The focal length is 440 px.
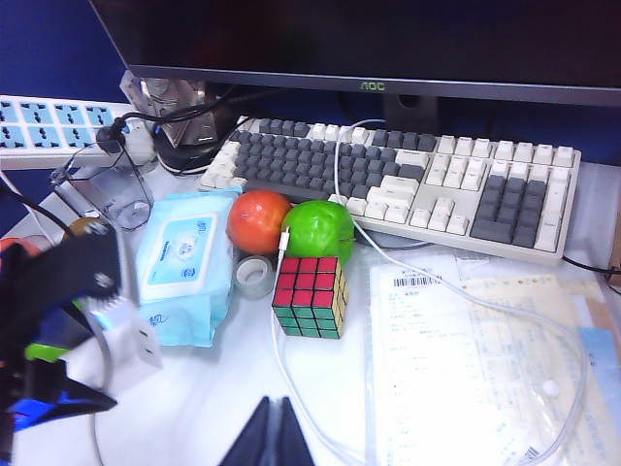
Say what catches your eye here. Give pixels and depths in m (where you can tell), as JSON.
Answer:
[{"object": "Type-C charging cable", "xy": [300, 407]}, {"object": "green apple", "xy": [318, 230], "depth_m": 0.442}]

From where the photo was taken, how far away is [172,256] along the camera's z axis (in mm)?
499

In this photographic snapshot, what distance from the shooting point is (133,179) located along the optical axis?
62.2 centimetres

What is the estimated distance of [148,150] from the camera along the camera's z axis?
2.253 feet

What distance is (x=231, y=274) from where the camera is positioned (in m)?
0.483

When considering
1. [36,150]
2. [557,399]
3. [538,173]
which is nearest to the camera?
[557,399]

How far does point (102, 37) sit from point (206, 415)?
0.631 m

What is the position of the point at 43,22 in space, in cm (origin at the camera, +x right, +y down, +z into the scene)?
(-39.5, -30.2, 63.8)

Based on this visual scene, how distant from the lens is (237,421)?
405 millimetres

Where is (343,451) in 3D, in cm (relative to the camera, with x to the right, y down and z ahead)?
(2.2, 18.3, 36.8)

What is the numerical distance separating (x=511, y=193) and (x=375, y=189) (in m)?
0.142

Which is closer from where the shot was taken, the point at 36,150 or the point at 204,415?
the point at 204,415

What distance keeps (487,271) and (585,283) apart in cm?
8.5

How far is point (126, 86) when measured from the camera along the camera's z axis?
0.747m

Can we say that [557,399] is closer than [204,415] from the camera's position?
Yes

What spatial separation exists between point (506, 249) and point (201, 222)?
1.102 feet

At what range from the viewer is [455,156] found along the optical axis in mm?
501

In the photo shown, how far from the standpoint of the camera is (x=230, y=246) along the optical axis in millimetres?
503
